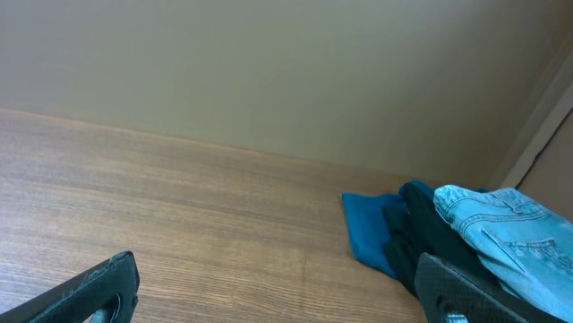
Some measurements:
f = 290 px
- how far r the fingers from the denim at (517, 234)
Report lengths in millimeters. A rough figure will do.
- 439 mm.
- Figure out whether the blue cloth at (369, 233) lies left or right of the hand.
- Right.
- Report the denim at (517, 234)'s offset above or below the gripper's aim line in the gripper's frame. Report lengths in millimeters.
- Down by 182 mm.
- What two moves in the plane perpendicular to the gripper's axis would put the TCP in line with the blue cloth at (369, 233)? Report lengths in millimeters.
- Right by 123 mm, down by 201 mm.
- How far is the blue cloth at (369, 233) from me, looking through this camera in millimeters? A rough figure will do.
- 423 mm.
